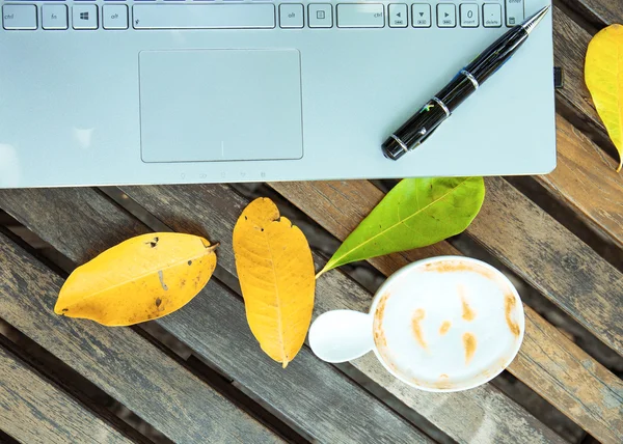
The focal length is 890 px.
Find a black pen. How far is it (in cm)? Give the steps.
Location: (459, 89)
Opposite edges: (386, 156), (548, 6)
Apparent span = √((548 − 386)² + (156 − 6)²) = 221 px
Physical span ≈ 13.2 cm
Depth = focal length × physical span ÷ apparent span = 890 × 13.2 ÷ 221 = 53.2 cm
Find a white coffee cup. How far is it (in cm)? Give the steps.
Location: (432, 325)
Opposite edges: (309, 339), (523, 314)
Apparent span = √((523 − 309)² + (339 − 314)²) = 215 px
Physical span ≈ 13.9 cm
Depth = focal length × physical span ÷ apparent span = 890 × 13.9 ÷ 215 = 57.5 cm
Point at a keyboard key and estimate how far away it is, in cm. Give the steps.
Location: (202, 16)
Opposite edges: (132, 17), (274, 16)
Apparent span = √((274 − 132)² + (17 − 16)²) = 142 px
Physical span ≈ 8.5 cm
Depth = focal length × physical span ÷ apparent span = 890 × 8.5 ÷ 142 = 53.3 cm
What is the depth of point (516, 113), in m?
0.543
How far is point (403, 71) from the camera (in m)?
0.539
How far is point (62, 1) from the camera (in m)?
0.520
